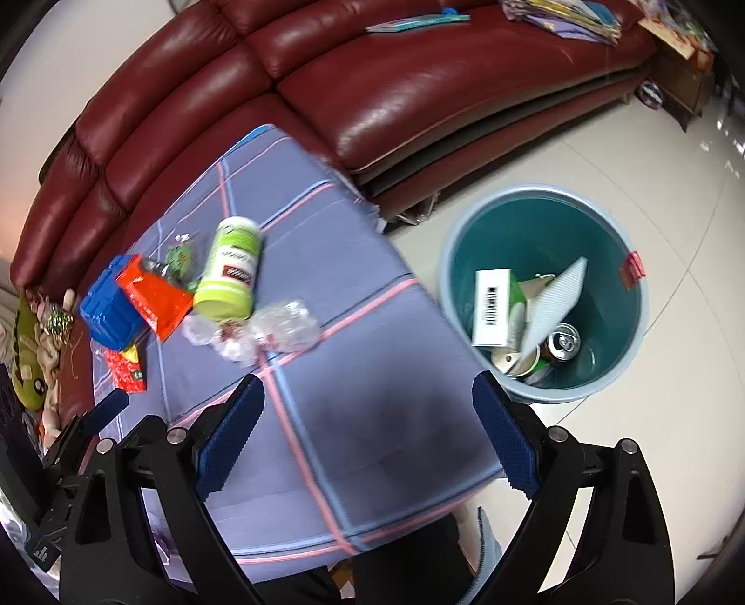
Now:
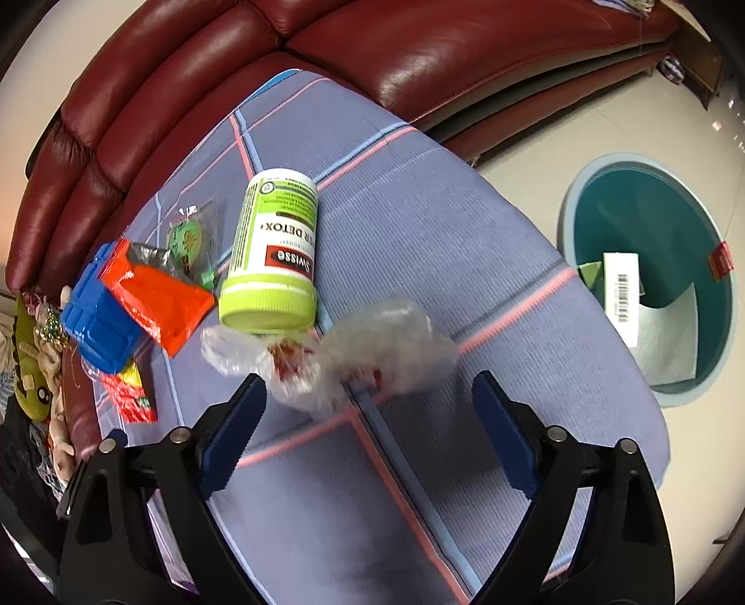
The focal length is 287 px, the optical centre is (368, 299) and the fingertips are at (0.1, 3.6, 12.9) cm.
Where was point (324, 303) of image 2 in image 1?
[258, 303]
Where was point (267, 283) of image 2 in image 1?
[220, 286]
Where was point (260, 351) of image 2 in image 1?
[216, 329]
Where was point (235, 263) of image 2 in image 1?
[205, 274]
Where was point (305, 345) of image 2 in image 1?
[238, 322]
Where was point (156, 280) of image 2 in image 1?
[157, 285]
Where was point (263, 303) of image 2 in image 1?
[217, 297]
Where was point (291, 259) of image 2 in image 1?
[236, 274]
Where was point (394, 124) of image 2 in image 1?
[320, 181]
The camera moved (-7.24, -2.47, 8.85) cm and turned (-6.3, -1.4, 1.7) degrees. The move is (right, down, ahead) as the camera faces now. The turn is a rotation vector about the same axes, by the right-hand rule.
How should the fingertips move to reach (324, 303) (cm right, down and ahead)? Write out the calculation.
Match in image 1: (258, 303)
Lens distortion: too large to triangulate
Depth by eye ~ 17.5 cm
Right of the camera = (x - centre x) * depth / focal length = (324 - 368) * 17.5 / 287 = -2.7 cm
Down from the camera = (y - centre y) * depth / focal length = (303 - 299) * 17.5 / 287 = 0.2 cm
From the fingertips = (right, down, depth) - fingertips = (-2.7, 0.2, 17.5) - (0.1, 3.6, 12.9) = (-2.8, -3.4, 4.6) cm
Between the fingers? no
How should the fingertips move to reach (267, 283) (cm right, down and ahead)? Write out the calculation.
Match in image 1: (220, 286)
Lens distortion: too large to triangulate
Depth by eye ~ 13.5 cm
Right of the camera ~ -5.0 cm
Down from the camera ~ -0.8 cm
From the fingertips = (right, down, depth) - fingertips = (-5.0, -0.8, 13.5) - (0.1, 3.6, 12.9) = (-5.1, -4.4, 0.6) cm
Between the fingers? no
